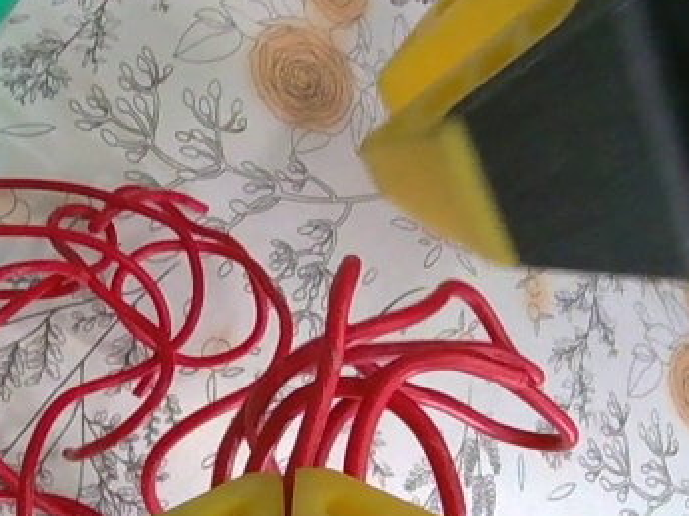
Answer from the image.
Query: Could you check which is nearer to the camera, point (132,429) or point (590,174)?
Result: Point (590,174)
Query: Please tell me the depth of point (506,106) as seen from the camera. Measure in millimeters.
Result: About 136 millimetres
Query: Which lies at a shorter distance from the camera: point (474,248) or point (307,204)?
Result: Point (474,248)
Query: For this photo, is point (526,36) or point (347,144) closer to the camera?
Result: Point (526,36)
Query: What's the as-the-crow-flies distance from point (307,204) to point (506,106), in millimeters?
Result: About 111 millimetres
